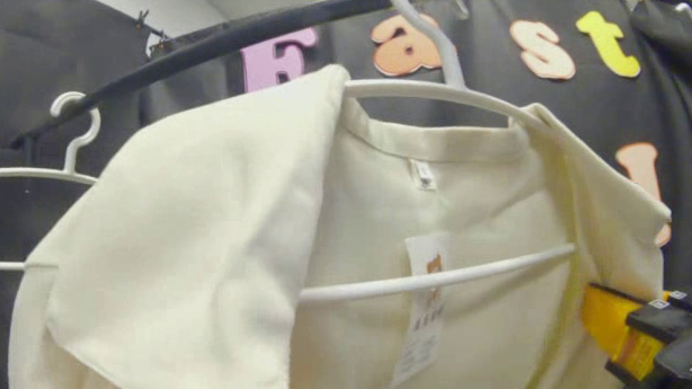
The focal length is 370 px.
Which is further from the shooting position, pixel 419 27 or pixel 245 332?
pixel 419 27

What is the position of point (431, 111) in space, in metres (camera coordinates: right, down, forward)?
(0.233, -0.237, 0.904)

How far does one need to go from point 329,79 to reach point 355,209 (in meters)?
0.07

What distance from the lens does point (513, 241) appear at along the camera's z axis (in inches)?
8.45

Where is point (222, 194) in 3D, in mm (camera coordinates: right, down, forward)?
(-39, 0, 108)

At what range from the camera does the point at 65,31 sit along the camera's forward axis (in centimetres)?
79.9

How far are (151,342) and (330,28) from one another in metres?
1.19

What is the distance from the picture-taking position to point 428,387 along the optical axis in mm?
202

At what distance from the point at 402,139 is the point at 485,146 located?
0.06m

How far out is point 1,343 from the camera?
44.9cm

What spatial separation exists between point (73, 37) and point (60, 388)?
1.26 metres

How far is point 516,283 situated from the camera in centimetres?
22.5

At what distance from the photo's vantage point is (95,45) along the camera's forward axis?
914 millimetres

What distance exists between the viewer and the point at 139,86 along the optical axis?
26.4 cm

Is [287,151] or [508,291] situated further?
[508,291]

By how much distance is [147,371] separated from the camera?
0.248 feet

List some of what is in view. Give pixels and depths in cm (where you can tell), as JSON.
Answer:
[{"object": "white plastic hanger", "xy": [435, 276]}, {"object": "cream-coloured woven shirt", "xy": [469, 316], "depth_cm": 21.8}, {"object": "curved black metal rail", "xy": [221, 40], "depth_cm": 23.3}]
